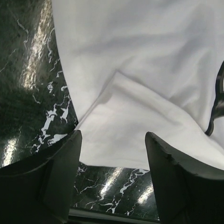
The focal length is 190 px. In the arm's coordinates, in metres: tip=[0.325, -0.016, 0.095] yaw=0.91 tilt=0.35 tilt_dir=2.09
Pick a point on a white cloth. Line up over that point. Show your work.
White cloth: at (129, 115)
Spot straight below the gripper: (104, 94)
Error right in the image ≈ 0.030 m
Error up in the image ≈ -0.032 m
Image right, in the arm's axes = (cos(yaw), sin(yaw)) = (cos(0.91), sin(0.91)) = (0.614, 0.790)
Image up, in the arm's axes = (-sin(yaw), cos(yaw)) = (-0.790, 0.614)
Move = error right × image right + error up × image up = 0.030 × (0.614, 0.790) + (-0.032) × (-0.790, 0.614) = (0.044, 0.004) m
Goal = tip + move = (0.325, -0.016) + (0.044, 0.004) = (0.369, -0.012) m
Distance to move = √(0.044² + 0.004²) = 0.044 m
Lined up to begin with (within 0.02 m)? 0.044 ≥ 0.02, so no
